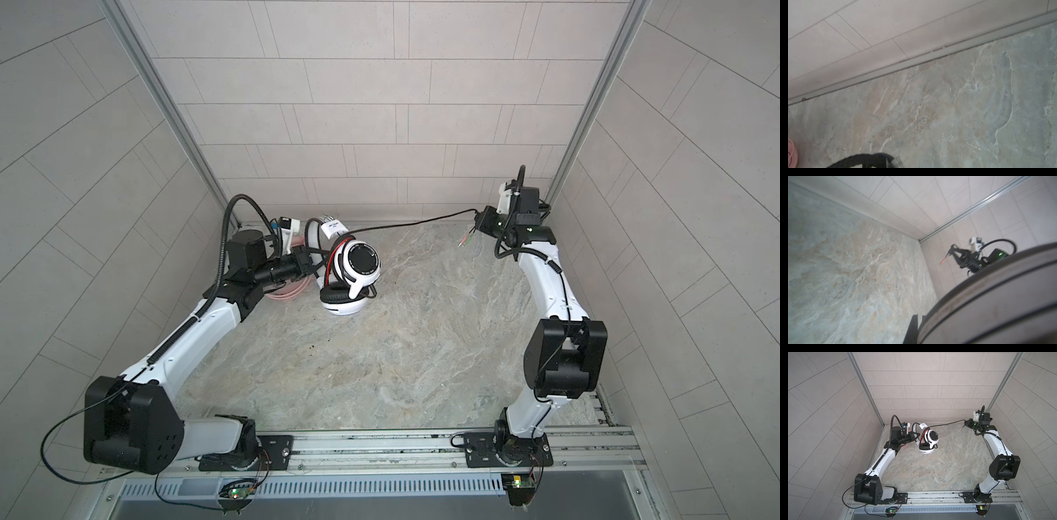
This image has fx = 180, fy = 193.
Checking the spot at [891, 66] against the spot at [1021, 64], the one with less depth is the spot at [1021, 64].
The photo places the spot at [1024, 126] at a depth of 0.325 m.
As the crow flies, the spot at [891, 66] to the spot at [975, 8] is 0.246 m.
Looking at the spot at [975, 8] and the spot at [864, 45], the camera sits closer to the spot at [975, 8].
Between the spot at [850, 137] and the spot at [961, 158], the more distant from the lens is the spot at [850, 137].
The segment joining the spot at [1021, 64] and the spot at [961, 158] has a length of 0.196 m.
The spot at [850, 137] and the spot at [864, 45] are 0.228 m apart.
